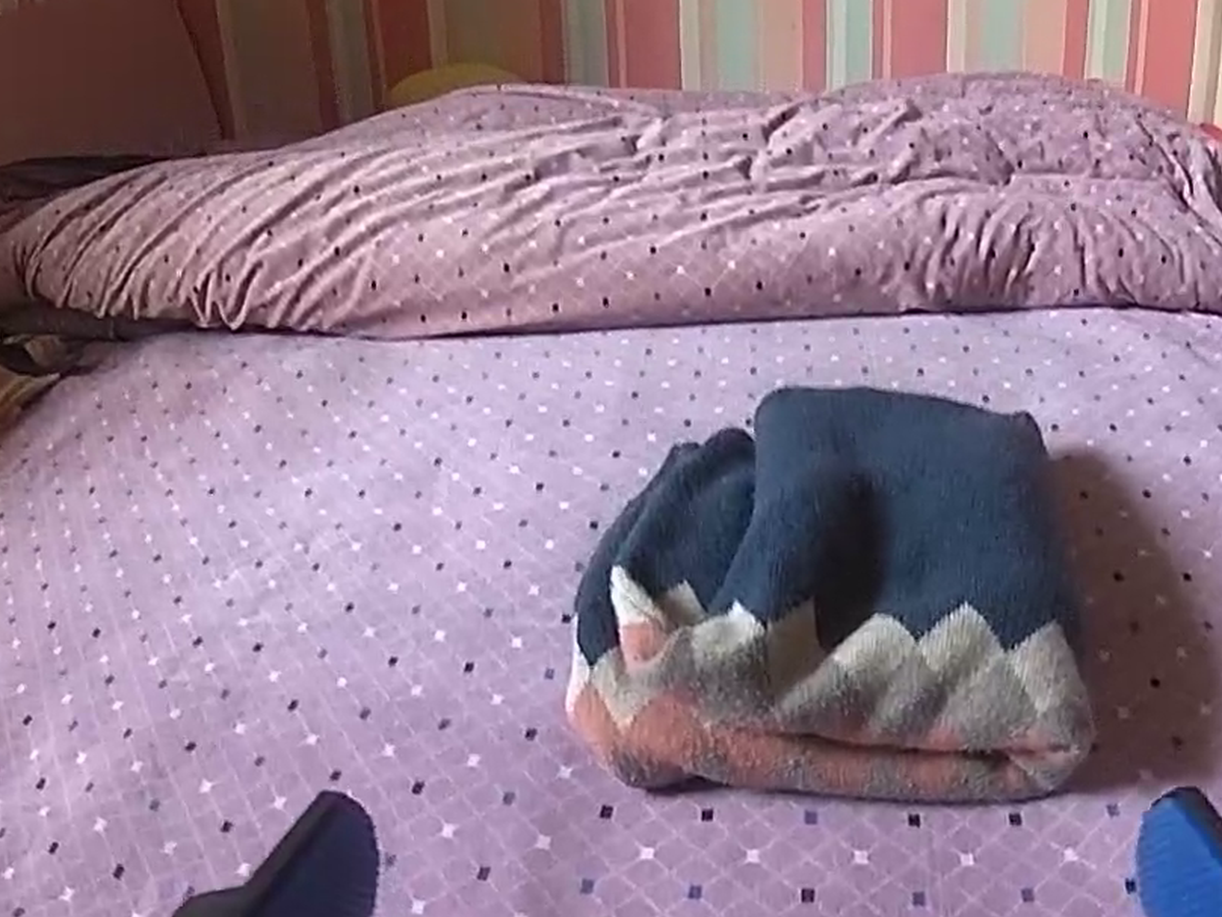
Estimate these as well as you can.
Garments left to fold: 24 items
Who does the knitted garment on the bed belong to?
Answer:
I can't tell from the photo who owns it.
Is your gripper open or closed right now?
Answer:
My gripper is open.
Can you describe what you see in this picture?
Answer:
A folded dark blue knit garment with a grey, cream and orange zigzag pattern lies on a purple dotted bedsheet, with a rumpled matching cover behind it and a striped wall in the background.
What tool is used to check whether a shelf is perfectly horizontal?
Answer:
A spirit level
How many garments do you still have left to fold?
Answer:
I have 24 items left to fold.
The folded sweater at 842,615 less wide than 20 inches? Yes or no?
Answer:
Yes.
